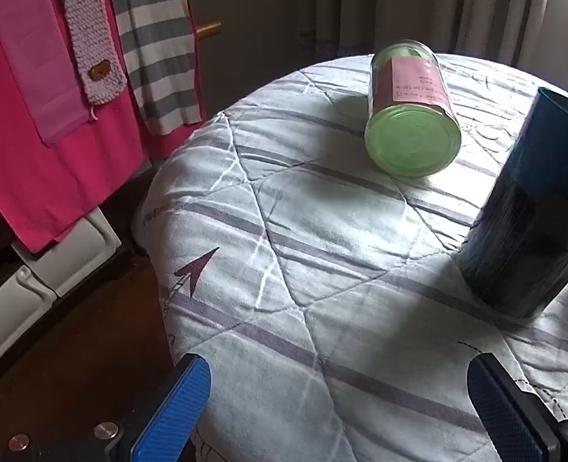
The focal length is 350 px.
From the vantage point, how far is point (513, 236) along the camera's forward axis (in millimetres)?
131

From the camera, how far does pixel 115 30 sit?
2.232 feet

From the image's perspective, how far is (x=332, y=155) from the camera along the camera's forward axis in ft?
0.849

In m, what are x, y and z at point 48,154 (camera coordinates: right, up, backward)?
(-0.597, 0.200, -0.719)

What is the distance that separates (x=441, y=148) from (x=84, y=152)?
2.826 feet

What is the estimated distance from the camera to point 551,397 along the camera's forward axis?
123 mm

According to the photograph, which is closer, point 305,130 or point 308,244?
point 308,244

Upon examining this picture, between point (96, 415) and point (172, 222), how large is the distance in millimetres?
907

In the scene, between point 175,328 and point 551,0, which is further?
point 551,0

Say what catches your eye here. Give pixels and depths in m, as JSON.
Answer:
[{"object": "can", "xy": [413, 113], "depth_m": 0.201}, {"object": "quilt", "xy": [321, 284], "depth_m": 0.185}]

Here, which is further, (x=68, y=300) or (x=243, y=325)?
(x=68, y=300)

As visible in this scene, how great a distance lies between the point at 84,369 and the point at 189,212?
38.14 inches

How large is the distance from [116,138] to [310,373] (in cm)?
88.2

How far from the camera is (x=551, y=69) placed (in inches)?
24.78

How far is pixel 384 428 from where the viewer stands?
13.0 cm

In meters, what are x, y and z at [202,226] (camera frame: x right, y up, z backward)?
(-0.053, 0.003, -0.224)

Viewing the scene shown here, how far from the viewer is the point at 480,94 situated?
319 millimetres

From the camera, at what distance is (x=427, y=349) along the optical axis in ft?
0.502
